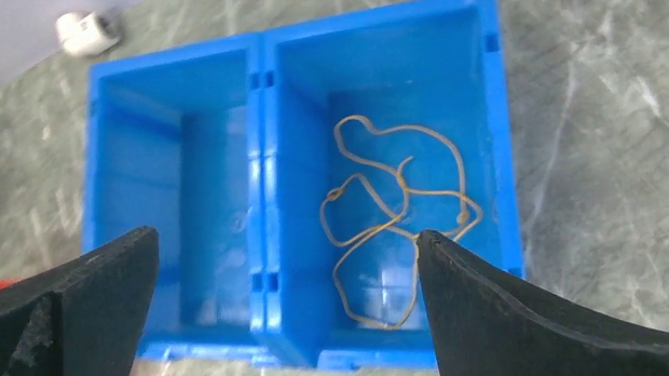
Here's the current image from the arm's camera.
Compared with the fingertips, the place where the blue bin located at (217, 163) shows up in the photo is higher.
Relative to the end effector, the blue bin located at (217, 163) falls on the left.
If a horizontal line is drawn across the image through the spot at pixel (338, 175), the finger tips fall below it.
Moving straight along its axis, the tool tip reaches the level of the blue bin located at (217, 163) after 21.8 cm.
